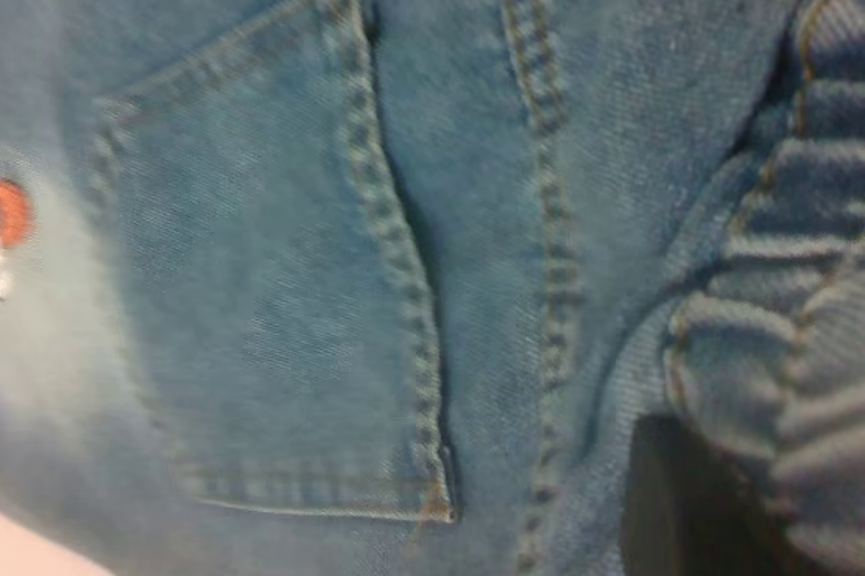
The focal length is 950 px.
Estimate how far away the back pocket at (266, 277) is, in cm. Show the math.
Real span ≈ 12.7 cm
Edges: (210, 43), (324, 515)
Span in pixels = √((324 - 210)² + (515 - 43)²) = 486 px
Depth = focal length × real span / span in pixels = 950 × 12.7 / 486 = 24.8 cm
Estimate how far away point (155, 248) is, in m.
0.28
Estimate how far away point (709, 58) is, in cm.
15.6
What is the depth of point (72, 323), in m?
0.32
